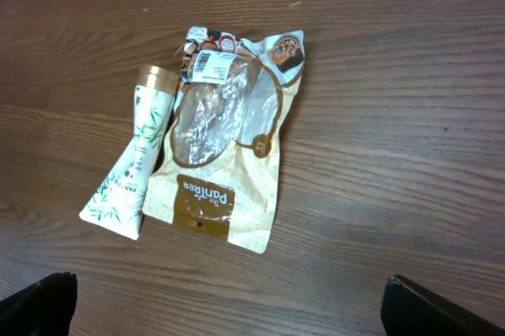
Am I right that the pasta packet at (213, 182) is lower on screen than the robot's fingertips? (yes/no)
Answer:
No.
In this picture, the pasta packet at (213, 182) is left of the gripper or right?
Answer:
Confirmed: left.
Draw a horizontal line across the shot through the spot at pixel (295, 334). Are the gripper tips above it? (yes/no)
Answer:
Yes.
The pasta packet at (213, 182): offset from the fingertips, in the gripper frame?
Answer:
Move 0.016 m to the left, 0.080 m down and 0.238 m forward.
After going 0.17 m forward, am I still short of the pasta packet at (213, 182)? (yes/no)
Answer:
Yes.
